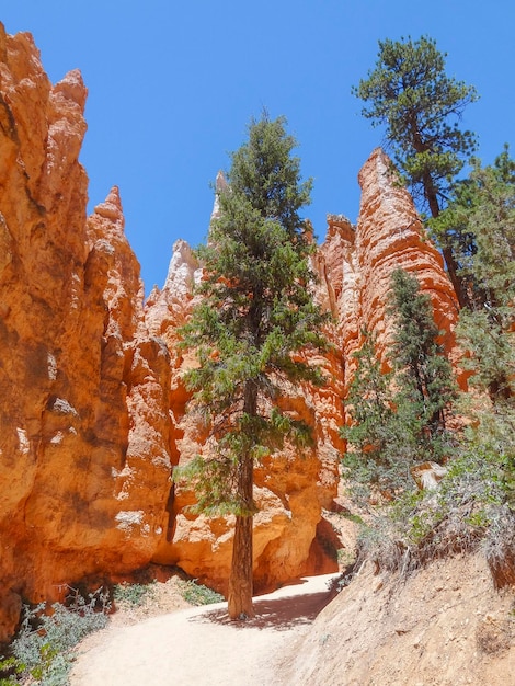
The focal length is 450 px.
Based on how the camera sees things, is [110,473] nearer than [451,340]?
Yes

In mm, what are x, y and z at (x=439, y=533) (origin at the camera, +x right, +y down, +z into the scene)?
(2217, 2310, 5500)

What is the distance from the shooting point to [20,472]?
402 inches

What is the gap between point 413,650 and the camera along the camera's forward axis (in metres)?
4.56

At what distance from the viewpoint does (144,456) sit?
14414 millimetres

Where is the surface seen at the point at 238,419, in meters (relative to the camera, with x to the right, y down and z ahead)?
(-0.47, 1.86, 11.05)

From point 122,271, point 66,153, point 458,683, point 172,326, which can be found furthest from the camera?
point 172,326

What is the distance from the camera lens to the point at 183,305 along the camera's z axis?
30.4m

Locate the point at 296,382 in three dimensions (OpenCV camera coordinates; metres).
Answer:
(1.05, 1.08, 12.20)

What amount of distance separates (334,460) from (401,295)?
386 inches

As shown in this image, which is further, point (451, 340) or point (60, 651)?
point (451, 340)

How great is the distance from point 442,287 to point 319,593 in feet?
66.1

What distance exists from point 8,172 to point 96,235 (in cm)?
949

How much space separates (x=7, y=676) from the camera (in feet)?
27.5

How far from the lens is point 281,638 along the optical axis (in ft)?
27.1

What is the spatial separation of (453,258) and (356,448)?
304 inches

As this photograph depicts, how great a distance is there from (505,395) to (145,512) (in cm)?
1069

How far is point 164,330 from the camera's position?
2538 centimetres

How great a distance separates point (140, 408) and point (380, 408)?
28.4ft

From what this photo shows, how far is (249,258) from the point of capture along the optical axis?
1284 centimetres

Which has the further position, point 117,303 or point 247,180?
point 117,303

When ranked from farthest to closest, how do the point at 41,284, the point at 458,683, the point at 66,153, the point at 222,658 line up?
the point at 66,153 → the point at 41,284 → the point at 222,658 → the point at 458,683

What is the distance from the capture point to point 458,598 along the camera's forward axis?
467 centimetres
